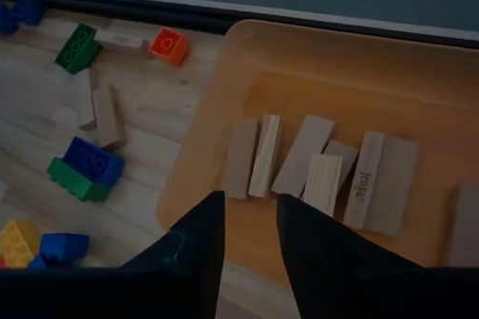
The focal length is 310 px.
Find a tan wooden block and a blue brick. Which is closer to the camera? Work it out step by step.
Tan wooden block: pixel (269, 142), depth ~ 26.4 cm
Blue brick: pixel (88, 159), depth ~ 32.7 cm
Depths: 26.4 < 32.7
Answer: tan wooden block
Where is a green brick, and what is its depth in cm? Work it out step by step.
Position in the image: (88, 191)
Endpoints: (49, 166), (103, 199)
Apparent size = sqrt((103 - 49)**2 + (199 - 166)**2) = 63 px
Actual size ~ 6.9 cm
Distance from the camera = focal length * actual size / apparent size = 310 * 6.9 / 63 = 34.0 cm
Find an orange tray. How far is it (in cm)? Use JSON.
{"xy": [435, 93], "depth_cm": 24.9}
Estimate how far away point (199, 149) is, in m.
0.283
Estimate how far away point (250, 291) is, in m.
0.263
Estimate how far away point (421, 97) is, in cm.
25.5
